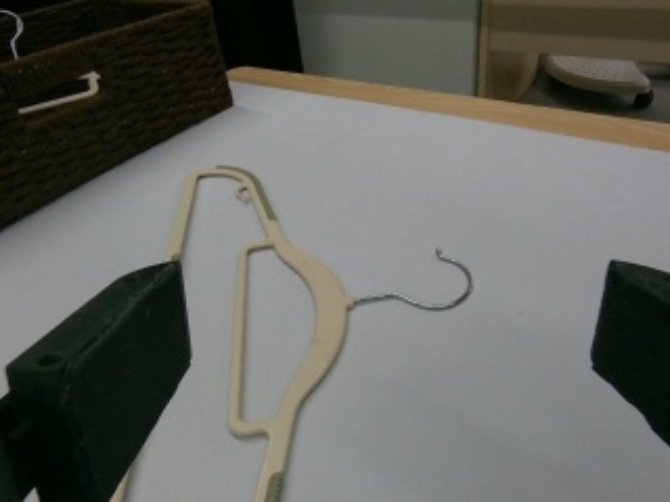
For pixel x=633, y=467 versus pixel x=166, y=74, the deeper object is pixel x=166, y=74.
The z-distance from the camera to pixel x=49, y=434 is 2.4in.
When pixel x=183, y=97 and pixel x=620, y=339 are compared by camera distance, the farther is pixel x=183, y=97.
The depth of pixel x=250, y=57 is 60.2in.
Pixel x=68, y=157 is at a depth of 17.2in.
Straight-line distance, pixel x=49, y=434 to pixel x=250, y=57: 64.3in.
